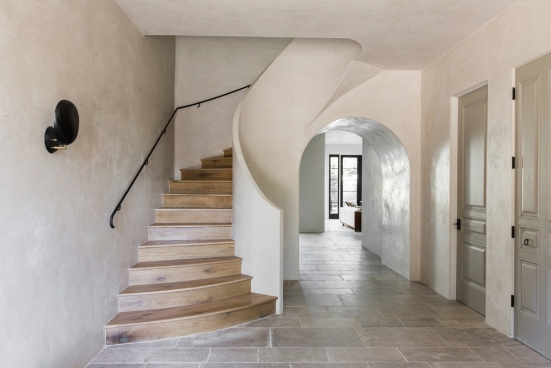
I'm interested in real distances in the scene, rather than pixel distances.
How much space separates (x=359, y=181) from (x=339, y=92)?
1072 centimetres

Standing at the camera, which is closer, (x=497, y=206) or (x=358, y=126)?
(x=497, y=206)

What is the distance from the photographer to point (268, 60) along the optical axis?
6.19 metres

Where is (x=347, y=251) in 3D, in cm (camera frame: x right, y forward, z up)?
(148, 745, -138)

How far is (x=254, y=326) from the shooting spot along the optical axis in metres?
3.44

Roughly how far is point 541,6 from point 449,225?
233 cm

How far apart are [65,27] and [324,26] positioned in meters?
2.24

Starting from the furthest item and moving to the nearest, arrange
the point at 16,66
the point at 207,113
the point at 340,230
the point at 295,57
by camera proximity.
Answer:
the point at 340,230 → the point at 207,113 → the point at 295,57 → the point at 16,66

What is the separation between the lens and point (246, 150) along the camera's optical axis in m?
5.15

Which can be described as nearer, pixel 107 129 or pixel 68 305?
pixel 68 305

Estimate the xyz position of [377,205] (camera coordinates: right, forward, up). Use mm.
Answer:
(1939, 6941, -408)

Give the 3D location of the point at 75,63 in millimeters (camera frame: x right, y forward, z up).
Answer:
(-1362, 2494, 819)

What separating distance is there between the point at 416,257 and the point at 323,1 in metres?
3.60

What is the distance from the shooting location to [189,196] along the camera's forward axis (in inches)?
184

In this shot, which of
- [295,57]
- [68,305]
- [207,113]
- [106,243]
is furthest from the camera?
[207,113]

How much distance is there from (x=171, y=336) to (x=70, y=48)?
7.75 feet

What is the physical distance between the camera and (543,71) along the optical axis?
113 inches

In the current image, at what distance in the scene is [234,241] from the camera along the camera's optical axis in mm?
4074

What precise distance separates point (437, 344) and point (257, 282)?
1.77m

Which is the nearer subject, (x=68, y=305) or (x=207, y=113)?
(x=68, y=305)

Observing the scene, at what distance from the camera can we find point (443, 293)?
4.39 meters

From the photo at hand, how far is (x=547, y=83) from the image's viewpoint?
2.82 m

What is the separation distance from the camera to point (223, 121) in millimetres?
6055
